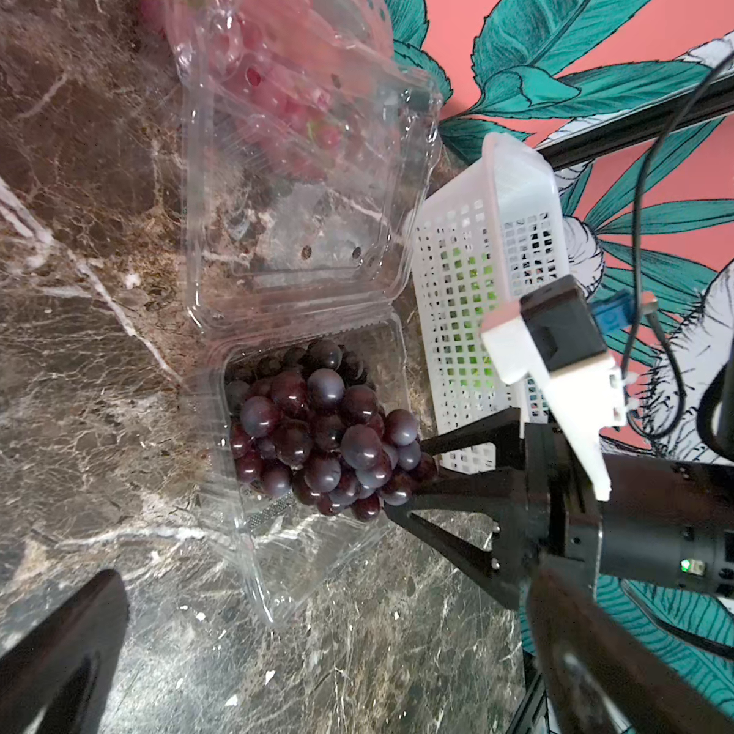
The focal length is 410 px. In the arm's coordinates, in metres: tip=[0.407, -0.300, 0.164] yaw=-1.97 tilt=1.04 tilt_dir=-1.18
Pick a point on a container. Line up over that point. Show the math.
Container: at (293, 286)
Spot straight below the gripper: (80, 517)
Gap right in the image ~ 0.127 m
Gap up in the image ~ 0.135 m
Image right, in the arm's axes = (cos(yaw), sin(yaw)) = (cos(-1.97), sin(-1.97)) = (-0.389, -0.921)
Image up, in the arm's axes = (-sin(yaw), cos(yaw)) = (0.921, -0.389)
Move = gap right * image right + gap up * image up = 0.127 * (-0.389, -0.921) + 0.135 * (0.921, -0.389) = (0.075, -0.169) m
Target = tip + move = (0.407, -0.300) + (0.075, -0.169) = (0.482, -0.469) m
Distance to move = sqrt(0.075**2 + (-0.169)**2) = 0.185 m
Lined up before moving (within 0.02 m)? 0.185 >= 0.02, so no
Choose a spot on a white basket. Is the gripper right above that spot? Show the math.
White basket: at (489, 233)
Spot straight below the gripper: (80, 517)
Gap right in the image ~ 0.253 m
Gap up in the image ~ 0.189 m
Image right, in the arm's axes = (cos(yaw), sin(yaw)) = (cos(-1.97), sin(-1.97)) = (-0.389, -0.921)
Image up, in the arm's axes = (-sin(yaw), cos(yaw)) = (0.921, -0.389)
Move = gap right * image right + gap up * image up = 0.253 * (-0.389, -0.921) + 0.189 * (0.921, -0.389) = (0.076, -0.307) m
Target = tip + move = (0.407, -0.300) + (0.076, -0.307) = (0.483, -0.607) m
Distance to move = sqrt(0.076**2 + (-0.307)**2) = 0.316 m
Lined up (within 0.02 m)? 0.316 >= 0.02, so no
